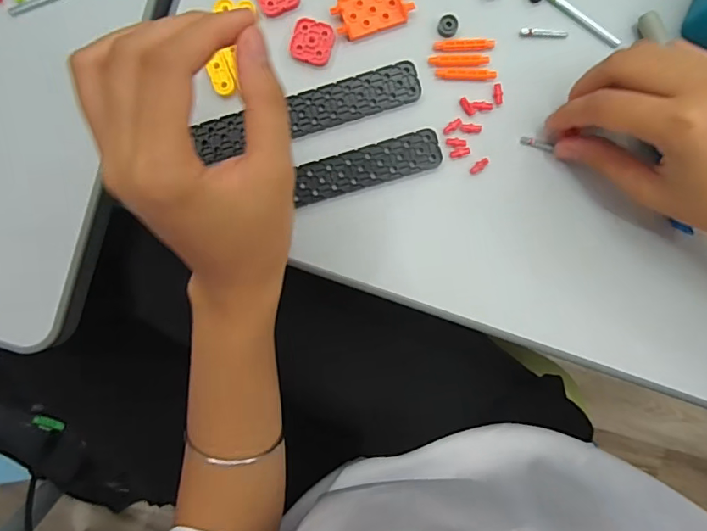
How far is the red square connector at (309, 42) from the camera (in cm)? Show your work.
Opposite edges: (317, 20), (305, 64)
Physical size ≈ 2.8 cm
Apparent size = √((317 - 305)² + (64 - 20)²) = 46 px
Focal length ≈ 490 px
Distance = focal length × physical size / apparent size = 490 × 2.8 / 46 = 29.8 cm
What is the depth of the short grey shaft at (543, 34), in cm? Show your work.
Opposite edges: (518, 32), (568, 34)
Physical size ≈ 3.1 cm
Apparent size = √((568 - 518)² + (34 - 32)²) = 50 px
Distance = focal length × physical size / apparent size = 490 × 3.1 / 50 = 30.4 cm
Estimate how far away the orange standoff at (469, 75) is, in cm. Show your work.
Opposite edges: (434, 74), (497, 75)
Physical size ≈ 3.9 cm
Apparent size = √((497 - 434)² + (75 - 74)²) = 63 px
Distance = focal length × physical size / apparent size = 490 × 3.9 / 63 = 30.3 cm
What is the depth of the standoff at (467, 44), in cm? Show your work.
Opposite edges: (432, 45), (495, 44)
Physical size ≈ 3.9 cm
Apparent size = √((495 - 432)² + (45 - 44)²) = 63 px
Distance = focal length × physical size / apparent size = 490 × 3.9 / 63 = 30.3 cm
